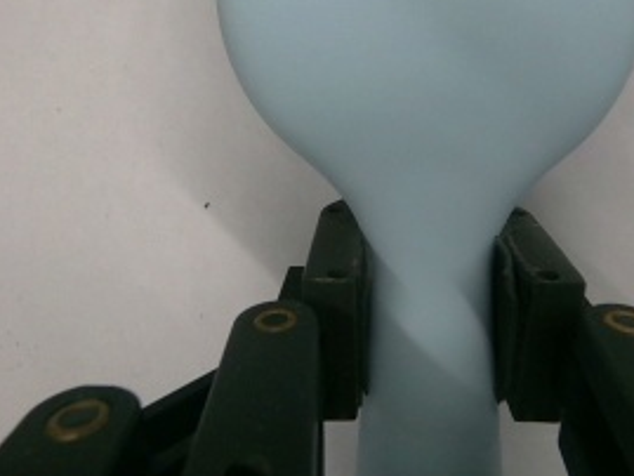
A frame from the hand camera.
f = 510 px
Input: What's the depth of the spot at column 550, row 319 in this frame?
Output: I'd estimate 7.0 cm.
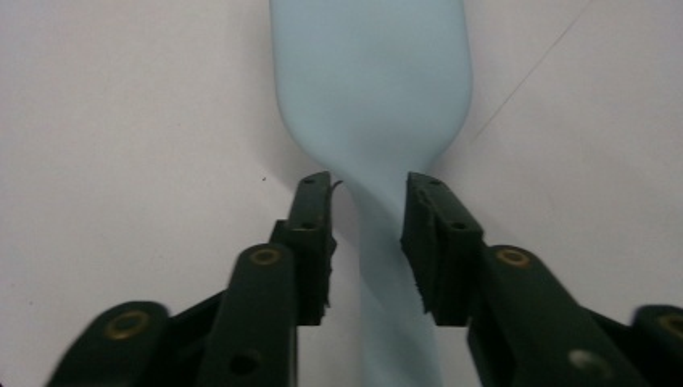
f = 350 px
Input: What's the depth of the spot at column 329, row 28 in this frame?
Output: I'd estimate 10.6 cm.
